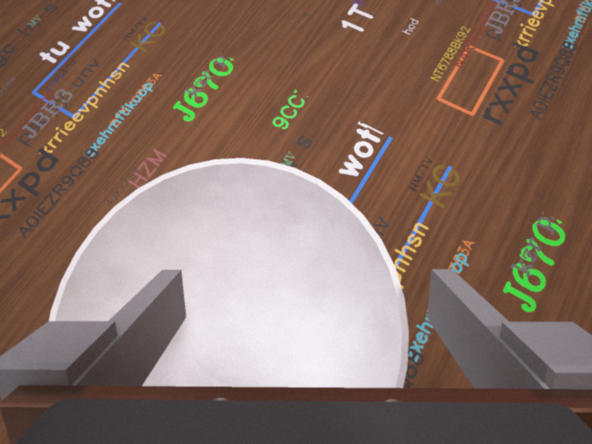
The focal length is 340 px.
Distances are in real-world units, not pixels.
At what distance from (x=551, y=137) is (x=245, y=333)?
0.797ft

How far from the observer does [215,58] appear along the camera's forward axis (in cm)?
26.7

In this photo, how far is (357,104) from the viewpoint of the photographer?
24.8 centimetres

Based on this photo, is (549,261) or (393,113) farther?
(393,113)

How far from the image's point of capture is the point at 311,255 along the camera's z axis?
0.202 meters

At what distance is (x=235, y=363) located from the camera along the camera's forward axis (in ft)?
0.640

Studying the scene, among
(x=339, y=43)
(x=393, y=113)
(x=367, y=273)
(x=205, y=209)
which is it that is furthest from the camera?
(x=339, y=43)

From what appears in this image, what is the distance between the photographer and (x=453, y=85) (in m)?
0.248

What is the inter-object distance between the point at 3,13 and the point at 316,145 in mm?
303

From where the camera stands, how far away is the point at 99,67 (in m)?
0.270

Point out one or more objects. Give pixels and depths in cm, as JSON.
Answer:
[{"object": "bowl", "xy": [250, 279], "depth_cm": 20.9}]

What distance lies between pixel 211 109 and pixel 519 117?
0.222 meters

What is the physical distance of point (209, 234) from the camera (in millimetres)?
209

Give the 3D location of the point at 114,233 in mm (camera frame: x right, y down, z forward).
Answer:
(-97, 6, 181)

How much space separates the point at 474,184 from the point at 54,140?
30.3 centimetres

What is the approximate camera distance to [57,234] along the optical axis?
0.751 feet

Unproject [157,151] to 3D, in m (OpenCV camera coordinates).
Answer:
(-0.101, -0.051, 0.244)

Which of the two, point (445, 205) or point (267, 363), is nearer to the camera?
point (267, 363)
